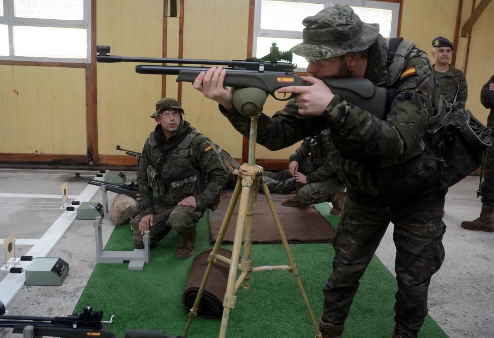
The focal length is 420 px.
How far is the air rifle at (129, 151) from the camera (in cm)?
632.0
